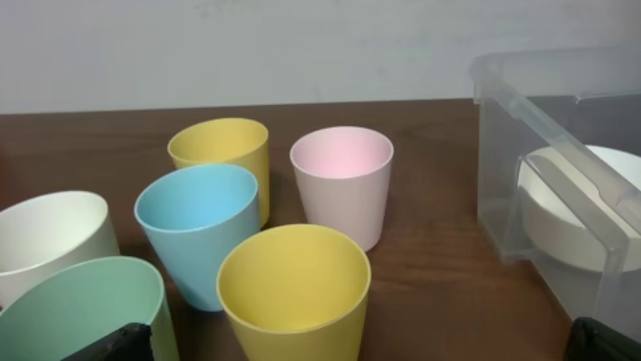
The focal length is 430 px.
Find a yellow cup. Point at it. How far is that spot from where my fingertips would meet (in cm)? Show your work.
Where the fingertips would meet: at (346, 343), depth ≈ 9.5 cm
Yellow cup: at (296, 271), depth ≈ 25.2 cm
Forward = object depth - fingertip depth = 25.2 - 9.5 = 15.7 cm
Right of the fingertips ≈ -3.1 cm
Down from the fingertips ≈ 1.3 cm
Straight-line distance = sqrt(forward^2 + right^2 + down^2) = sqrt(15.7^2 + (-3.1)^2 + 1.3^2) = 16.1 cm
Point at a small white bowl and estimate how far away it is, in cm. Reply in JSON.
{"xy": [562, 236], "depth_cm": 26.3}
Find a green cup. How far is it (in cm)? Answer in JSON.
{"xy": [104, 295], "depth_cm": 23.3}
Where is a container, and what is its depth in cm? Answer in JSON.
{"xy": [637, 98], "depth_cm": 34.6}
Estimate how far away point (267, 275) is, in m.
0.246
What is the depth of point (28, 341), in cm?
20.9
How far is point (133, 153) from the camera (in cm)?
49.6
